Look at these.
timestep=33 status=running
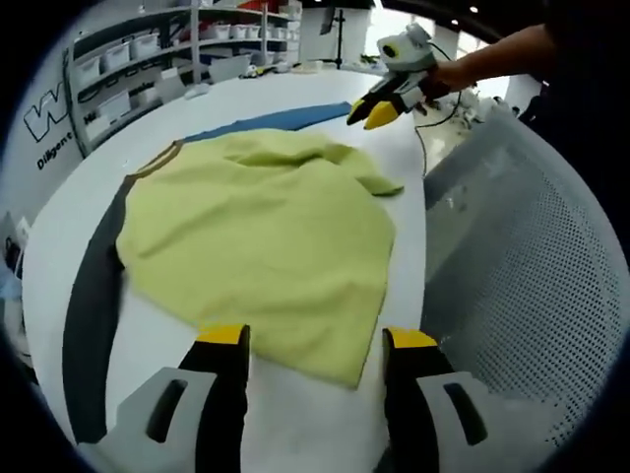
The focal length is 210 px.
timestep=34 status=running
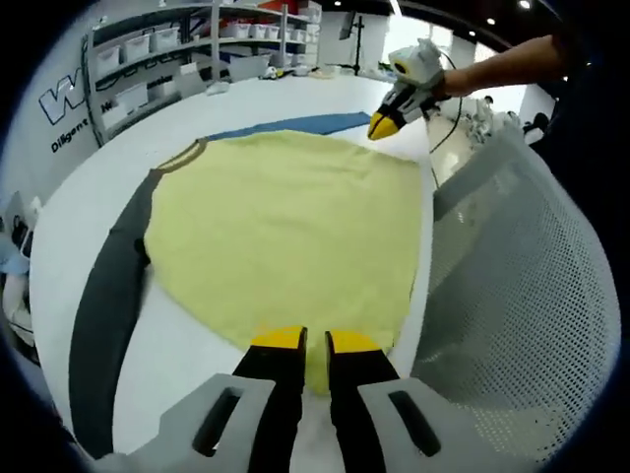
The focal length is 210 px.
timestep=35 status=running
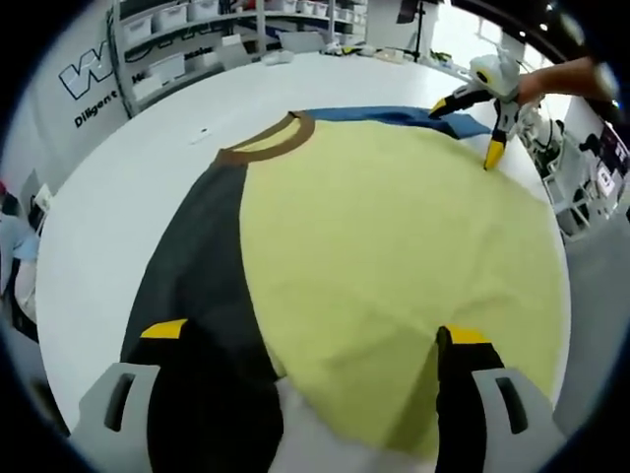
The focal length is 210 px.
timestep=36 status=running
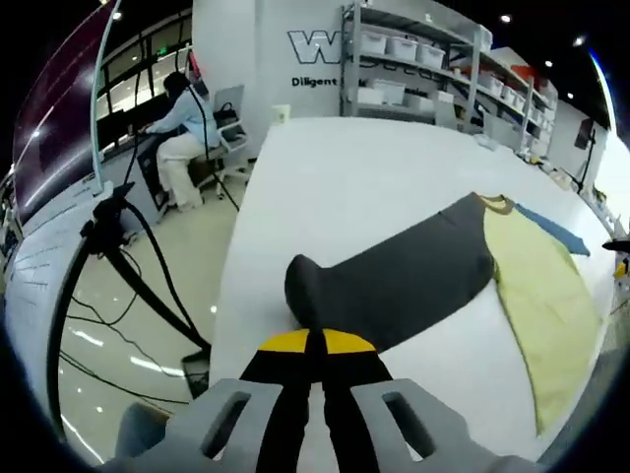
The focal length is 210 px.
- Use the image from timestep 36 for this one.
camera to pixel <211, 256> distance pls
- About 1.255 metres.
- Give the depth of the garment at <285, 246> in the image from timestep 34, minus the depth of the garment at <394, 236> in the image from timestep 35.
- 0.060 metres.
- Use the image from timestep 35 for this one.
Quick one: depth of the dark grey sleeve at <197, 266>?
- About 0.131 metres.
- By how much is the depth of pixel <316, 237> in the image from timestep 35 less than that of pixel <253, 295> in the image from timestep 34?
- 0.026 metres.
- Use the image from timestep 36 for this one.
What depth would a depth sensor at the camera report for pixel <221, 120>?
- About 1.530 metres.
